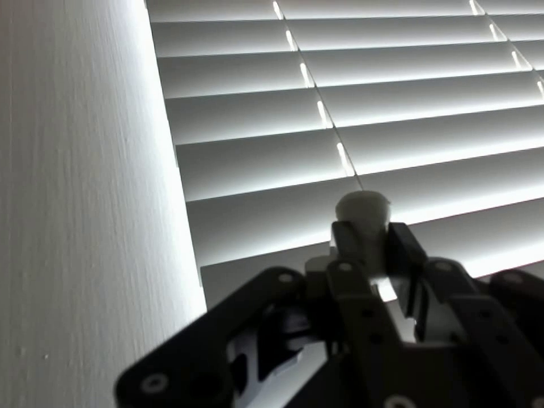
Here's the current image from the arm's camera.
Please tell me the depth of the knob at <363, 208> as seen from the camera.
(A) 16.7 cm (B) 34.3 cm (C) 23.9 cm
A
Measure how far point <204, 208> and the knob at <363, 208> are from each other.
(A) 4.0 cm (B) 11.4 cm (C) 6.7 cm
B
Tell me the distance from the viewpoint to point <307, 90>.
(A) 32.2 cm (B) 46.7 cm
A
